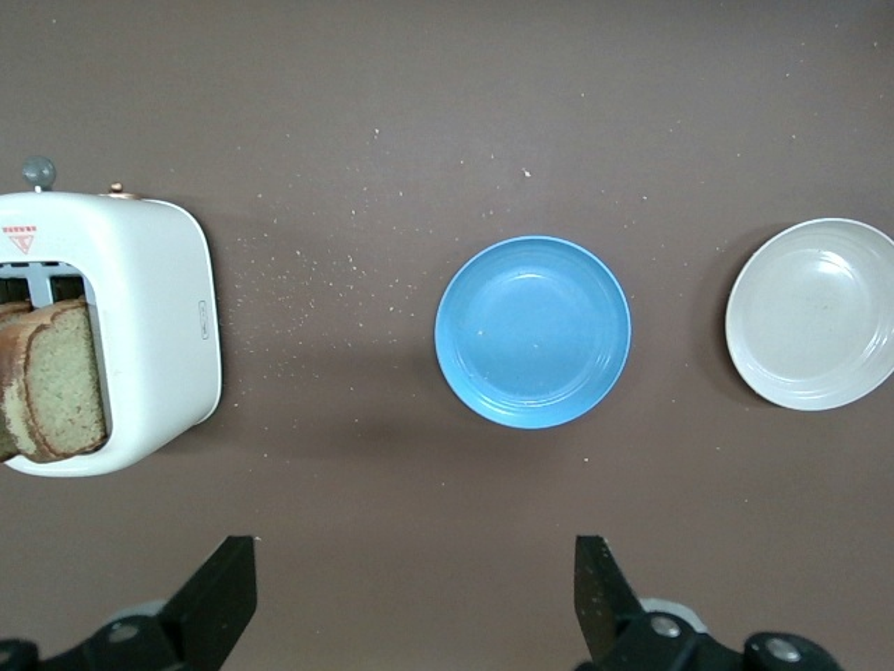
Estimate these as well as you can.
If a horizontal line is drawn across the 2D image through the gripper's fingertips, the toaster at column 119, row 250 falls above it.
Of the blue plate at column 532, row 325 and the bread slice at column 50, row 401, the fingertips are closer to the bread slice.
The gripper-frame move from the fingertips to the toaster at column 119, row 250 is 0.240 m left, 0.109 m up and 0.249 m forward.
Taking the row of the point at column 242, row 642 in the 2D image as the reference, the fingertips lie above it.
